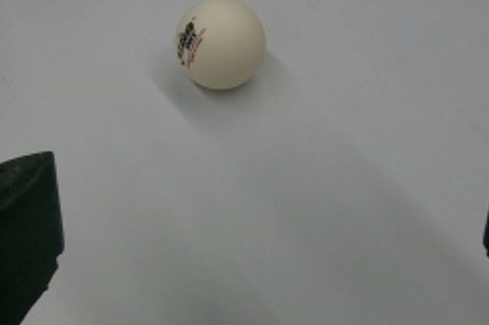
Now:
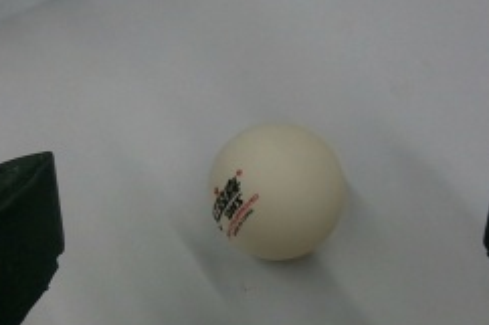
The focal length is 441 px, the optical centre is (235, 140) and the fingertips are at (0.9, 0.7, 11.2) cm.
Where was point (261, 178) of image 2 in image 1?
[209, 20]
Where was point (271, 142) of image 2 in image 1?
[215, 2]
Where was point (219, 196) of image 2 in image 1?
[181, 36]
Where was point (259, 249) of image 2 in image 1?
[208, 71]
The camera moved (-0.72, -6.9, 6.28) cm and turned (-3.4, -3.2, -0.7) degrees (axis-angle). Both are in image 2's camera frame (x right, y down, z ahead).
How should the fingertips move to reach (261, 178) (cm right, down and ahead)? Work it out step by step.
Same point in image 1: (209, 20)
Lens distortion: small
With the camera's turn undone = (209, 20) rotated by (3.4, 3.2, 0.7) degrees = (235, -9)
Parallax in y = -9 − 178 = -187 px
Pixels from centre = -9 − 140 = -149 px
Depth = (focal length × move down − pixels from centre × move ahead) ÷ parallax = (441 × (-6.9) − (-149) × 6.28) ÷ (-187) = (-3042.9 − (-935.72)) ÷ (-187) = -2107.18 ÷ (-187) = 11.3 cm
Right of the camera = (x − centre x) × depth ÷ focal length = (261 − 235) × 11.3 ÷ 441 = 0.7 cm
Down from the camera = (y − centre y) × depth ÷ focal length = (178 − 140) × 11.3 ÷ 441 = 1.0 cm
Offset = (right, down, depth) − fingertips = (0.7, 1.0, 11.3) − (0.9, 0.7, 11.2) = (-0.2, 0.3, 0.1) cm
Between the fingers? yes
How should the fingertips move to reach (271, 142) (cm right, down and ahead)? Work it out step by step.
Same point in image 1: (215, 2)
Lens distortion: small
With the camera's turn undone = (215, 2) rotated by (3.4, 3.2, 0.7) degrees = (241, -27)
Parallax in y = -27 − 142 = -169 px
Pixels from centre = -27 − 140 = -167 px
Depth = (focal length × move down − pixels from centre × move ahead) ÷ parallax = (441 × (-6.9) − (-167) × 6.28) ÷ (-169) = (-3042.9 − (-1048.76)) ÷ (-169) = -1994.14 ÷ (-169) = 11.8 cm
Right of the camera = (x − centre x) × depth ÷ focal length = (271 − 235) × 11.8 ÷ 441 = 1.0 cm
Down from the camera = (y − centre y) × depth ÷ focal length = (142 − 140) × 11.8 ÷ 441 = 0.1 cm
Offset = (right, down, depth) − fingertips = (1.0, 0.1, 11.8) − (0.9, 0.7, 11.2) = (0.1, -0.6, 0.6) cm
Between the fingers? maybe
